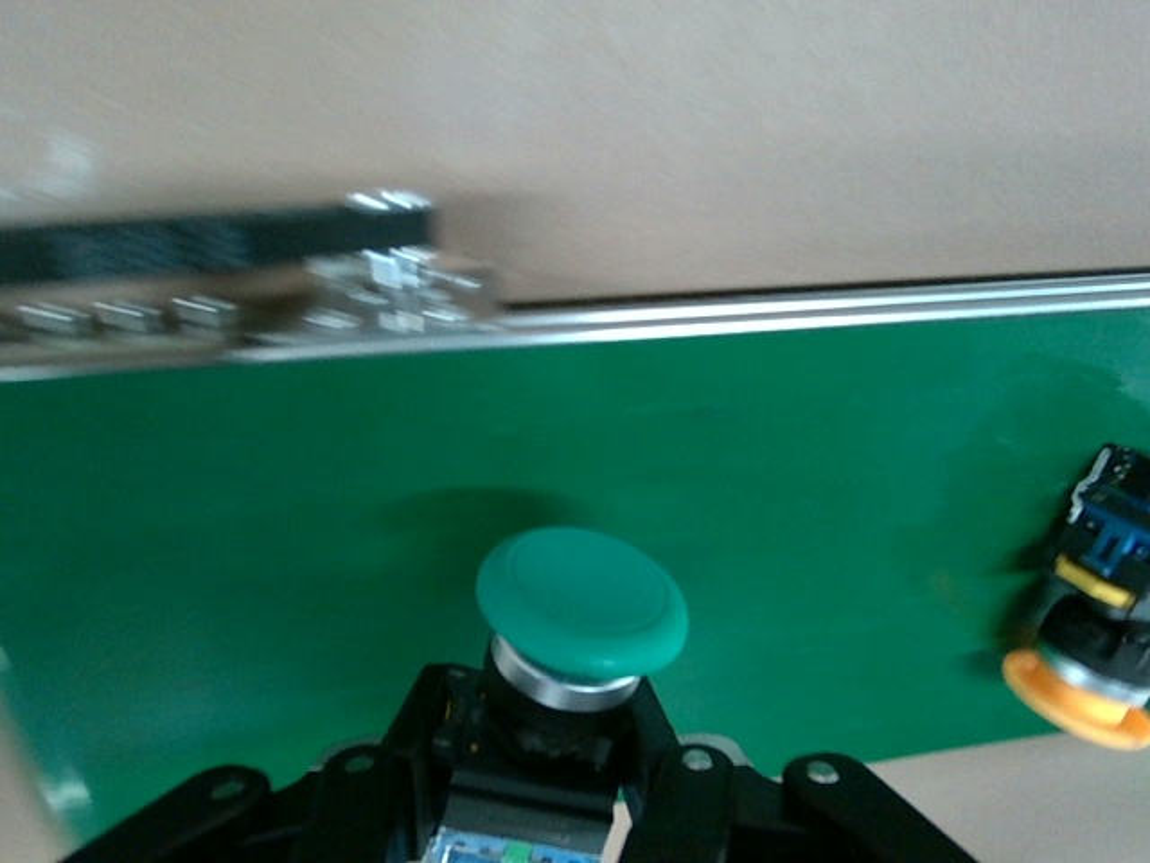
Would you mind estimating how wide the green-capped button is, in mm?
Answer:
39
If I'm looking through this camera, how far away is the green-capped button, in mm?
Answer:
127
